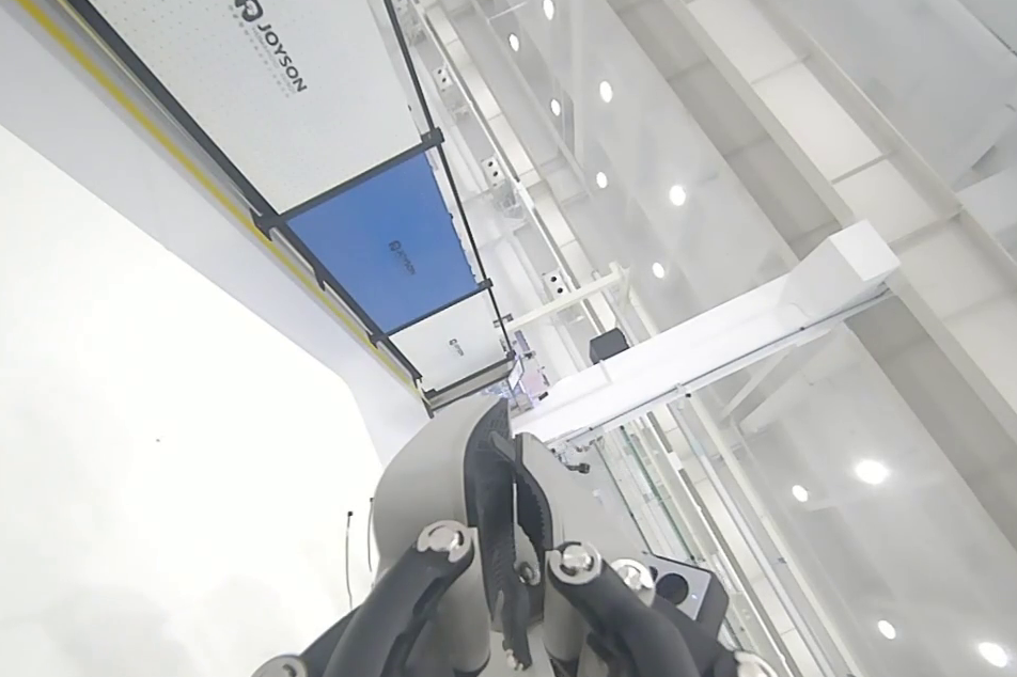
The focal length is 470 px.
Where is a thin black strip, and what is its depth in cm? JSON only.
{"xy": [431, 138], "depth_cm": 188.7}
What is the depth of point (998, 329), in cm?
240.6
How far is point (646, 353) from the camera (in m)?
3.089
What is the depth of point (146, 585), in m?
0.269
